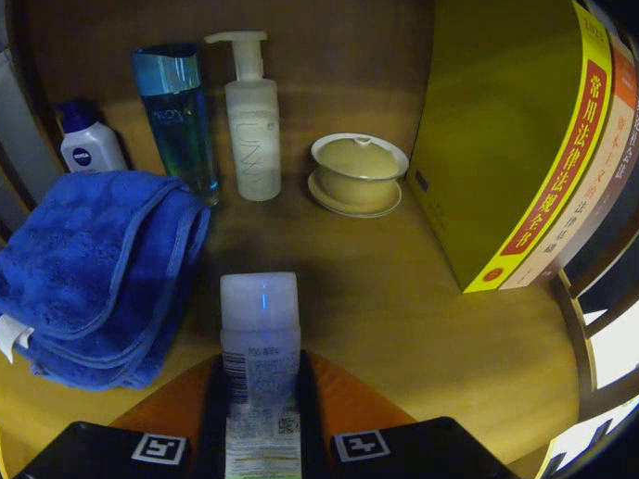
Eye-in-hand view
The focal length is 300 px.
The depth offset of pixel (x=231, y=158) relative to pixel (x=467, y=340) is 9.5 cm.
A string stretched from the wooden table near (x=404, y=321) to the blue towel near (x=94, y=274) would measure 20.9 cm.
In camera coordinates, the wooden table near (x=404, y=321) has a depth of 21.2 cm.
